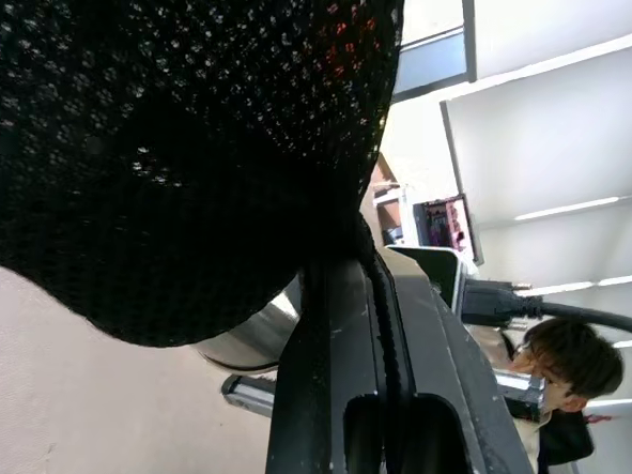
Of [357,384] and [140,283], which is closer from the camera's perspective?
[357,384]

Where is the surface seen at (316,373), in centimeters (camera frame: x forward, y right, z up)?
(6.2, 0.0, -2.0)

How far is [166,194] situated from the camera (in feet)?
0.253

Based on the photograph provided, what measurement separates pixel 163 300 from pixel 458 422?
0.199 ft

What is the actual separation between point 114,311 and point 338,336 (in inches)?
1.96

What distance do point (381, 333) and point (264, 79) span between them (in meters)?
0.046

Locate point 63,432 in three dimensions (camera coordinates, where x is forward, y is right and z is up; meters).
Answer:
(0.226, -0.135, -0.105)

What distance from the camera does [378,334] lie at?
0.218 feet

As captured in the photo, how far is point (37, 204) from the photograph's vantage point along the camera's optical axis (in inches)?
2.97

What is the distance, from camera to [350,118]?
0.075m

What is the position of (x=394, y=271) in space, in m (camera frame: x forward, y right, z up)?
(0.077, 0.014, -0.006)

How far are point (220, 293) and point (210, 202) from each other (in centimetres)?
2.3

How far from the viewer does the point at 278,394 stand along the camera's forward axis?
0.204 feet

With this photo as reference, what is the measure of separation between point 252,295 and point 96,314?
0.106 ft

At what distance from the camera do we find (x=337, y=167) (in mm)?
78

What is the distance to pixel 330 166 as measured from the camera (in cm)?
7.8

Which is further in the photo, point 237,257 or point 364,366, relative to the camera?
point 237,257

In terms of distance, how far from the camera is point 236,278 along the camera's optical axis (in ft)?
0.298

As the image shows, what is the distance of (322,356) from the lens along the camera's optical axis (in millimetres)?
63
